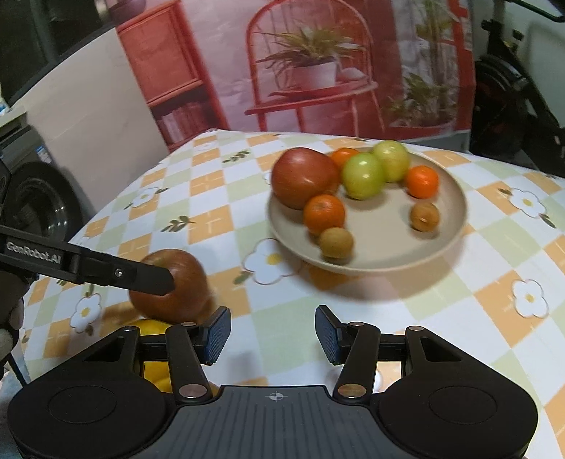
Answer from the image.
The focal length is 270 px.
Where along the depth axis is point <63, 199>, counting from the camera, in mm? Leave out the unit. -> 919
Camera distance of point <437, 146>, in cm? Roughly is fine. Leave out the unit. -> 99
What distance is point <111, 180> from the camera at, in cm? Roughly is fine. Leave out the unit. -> 108
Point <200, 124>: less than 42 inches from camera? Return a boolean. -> True
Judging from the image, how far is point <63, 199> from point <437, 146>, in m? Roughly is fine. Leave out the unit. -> 1.66
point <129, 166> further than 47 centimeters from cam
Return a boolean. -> True
